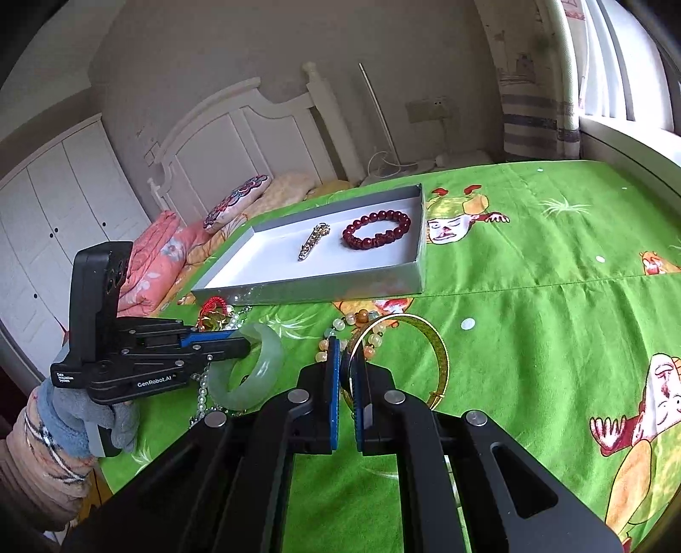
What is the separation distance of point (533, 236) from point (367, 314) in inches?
6.98

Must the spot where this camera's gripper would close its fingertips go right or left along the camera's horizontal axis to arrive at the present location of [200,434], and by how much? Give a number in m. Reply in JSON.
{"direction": "left", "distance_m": 0.037}

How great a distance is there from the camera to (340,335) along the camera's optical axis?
20.6cm

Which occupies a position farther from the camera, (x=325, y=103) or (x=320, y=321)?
(x=325, y=103)

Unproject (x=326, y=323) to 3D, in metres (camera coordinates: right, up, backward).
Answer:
(-0.014, -0.036, -0.222)

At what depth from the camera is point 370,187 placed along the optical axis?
1.445 feet

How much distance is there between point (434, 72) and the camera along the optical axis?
71.4 centimetres

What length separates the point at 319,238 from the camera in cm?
34.6

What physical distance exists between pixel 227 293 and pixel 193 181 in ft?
4.950

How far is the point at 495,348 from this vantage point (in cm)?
14.3

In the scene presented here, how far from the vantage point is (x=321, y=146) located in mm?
1041

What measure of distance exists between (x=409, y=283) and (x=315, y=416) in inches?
5.99

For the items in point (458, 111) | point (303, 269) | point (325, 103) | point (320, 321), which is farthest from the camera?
point (325, 103)

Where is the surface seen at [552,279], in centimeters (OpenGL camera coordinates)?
(16.2, 0.2, -15.6)

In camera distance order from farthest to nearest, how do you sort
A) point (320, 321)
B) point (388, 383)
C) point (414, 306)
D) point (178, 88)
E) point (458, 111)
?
point (178, 88), point (458, 111), point (320, 321), point (414, 306), point (388, 383)

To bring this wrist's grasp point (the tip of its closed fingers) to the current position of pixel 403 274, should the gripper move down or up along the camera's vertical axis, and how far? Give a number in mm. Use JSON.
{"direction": "up", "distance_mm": 42}

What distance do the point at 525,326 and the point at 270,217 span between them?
1.655ft

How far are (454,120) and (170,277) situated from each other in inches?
54.45

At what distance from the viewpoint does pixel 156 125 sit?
1.193 m

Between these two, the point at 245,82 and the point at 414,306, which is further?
the point at 245,82

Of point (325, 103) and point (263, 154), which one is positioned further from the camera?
point (263, 154)

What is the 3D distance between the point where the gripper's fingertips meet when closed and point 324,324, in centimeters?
9.4

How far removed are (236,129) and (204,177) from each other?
415 millimetres

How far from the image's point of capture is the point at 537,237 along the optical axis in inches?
7.73

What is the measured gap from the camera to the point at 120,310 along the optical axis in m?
0.904

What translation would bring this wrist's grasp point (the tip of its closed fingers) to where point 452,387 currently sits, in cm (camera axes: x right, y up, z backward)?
(6.4, -2.6, -0.7)

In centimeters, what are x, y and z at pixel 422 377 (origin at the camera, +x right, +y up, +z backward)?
(4.9, -6.0, -15.0)
